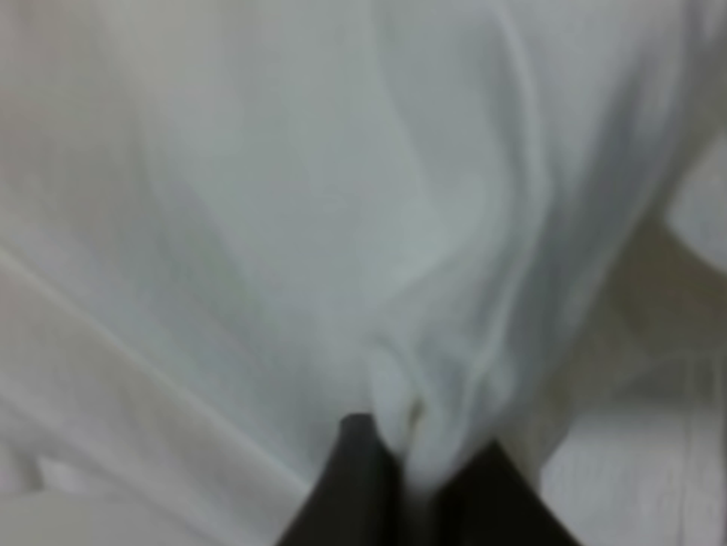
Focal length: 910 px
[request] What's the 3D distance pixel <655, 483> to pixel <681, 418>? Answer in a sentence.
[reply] A straight line from pixel <655, 483> to pixel <681, 418> would be 1.4 cm long.
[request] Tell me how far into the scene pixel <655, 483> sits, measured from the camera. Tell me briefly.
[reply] Pixel <655, 483> is at a depth of 17.2 cm.
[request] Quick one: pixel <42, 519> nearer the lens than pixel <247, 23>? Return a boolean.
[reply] False
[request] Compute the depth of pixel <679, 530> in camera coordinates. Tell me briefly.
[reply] Pixel <679, 530> is at a depth of 17.4 cm.
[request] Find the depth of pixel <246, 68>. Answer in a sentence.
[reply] In this image, the depth of pixel <246, 68> is roughly 16.1 cm.
